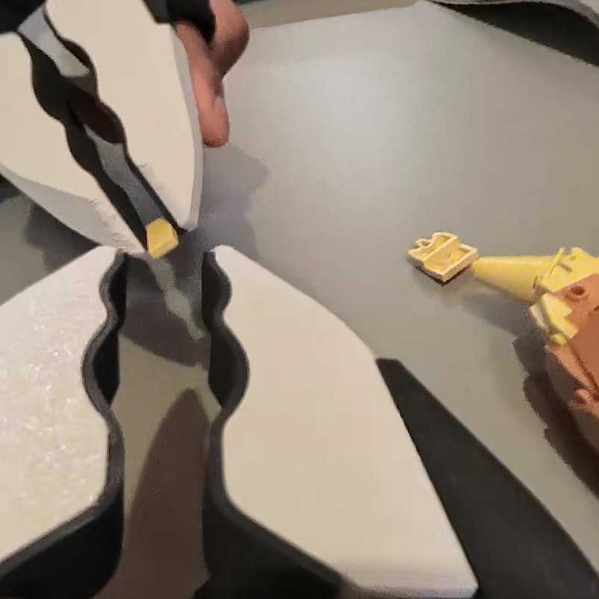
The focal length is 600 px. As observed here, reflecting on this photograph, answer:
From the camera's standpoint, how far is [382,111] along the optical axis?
299 mm

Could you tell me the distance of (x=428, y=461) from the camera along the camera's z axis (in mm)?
84

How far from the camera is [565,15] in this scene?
1.035 ft

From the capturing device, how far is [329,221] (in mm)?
260

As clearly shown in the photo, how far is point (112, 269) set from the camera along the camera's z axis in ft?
0.367

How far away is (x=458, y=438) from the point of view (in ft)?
0.292

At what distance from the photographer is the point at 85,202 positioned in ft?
0.508

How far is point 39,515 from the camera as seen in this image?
0.065 meters
